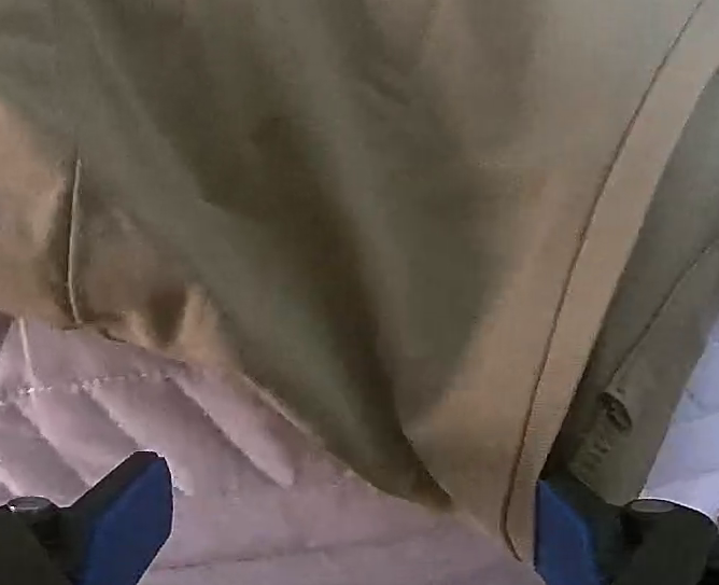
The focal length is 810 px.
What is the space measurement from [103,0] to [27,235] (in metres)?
0.065

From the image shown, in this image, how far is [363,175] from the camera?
0.178 meters

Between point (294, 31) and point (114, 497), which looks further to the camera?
point (294, 31)

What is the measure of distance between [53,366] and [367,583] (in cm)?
8.8

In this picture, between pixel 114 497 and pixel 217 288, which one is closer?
pixel 114 497

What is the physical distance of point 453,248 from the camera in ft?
0.592

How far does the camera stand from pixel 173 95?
0.177 meters

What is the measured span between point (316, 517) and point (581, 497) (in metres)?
0.078

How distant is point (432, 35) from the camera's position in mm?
189

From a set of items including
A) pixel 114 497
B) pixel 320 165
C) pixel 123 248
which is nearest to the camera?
pixel 114 497

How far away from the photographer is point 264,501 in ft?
0.585

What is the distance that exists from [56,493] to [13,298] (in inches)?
1.92

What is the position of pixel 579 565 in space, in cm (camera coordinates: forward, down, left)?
(10.2, 3.6, -2.9)

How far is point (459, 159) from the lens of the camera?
7.26 inches

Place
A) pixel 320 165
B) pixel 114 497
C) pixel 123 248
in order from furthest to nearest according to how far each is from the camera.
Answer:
pixel 320 165, pixel 123 248, pixel 114 497

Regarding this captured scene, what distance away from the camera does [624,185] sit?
17.9cm

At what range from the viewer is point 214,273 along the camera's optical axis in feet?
0.530

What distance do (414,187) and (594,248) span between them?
0.043m

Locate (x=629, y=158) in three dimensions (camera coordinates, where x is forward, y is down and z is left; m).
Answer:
(0.181, -0.031, -0.063)

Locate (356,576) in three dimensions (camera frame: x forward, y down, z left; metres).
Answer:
(0.178, 0.065, 0.001)

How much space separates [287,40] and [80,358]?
0.088 m

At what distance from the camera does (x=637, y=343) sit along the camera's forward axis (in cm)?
18.8
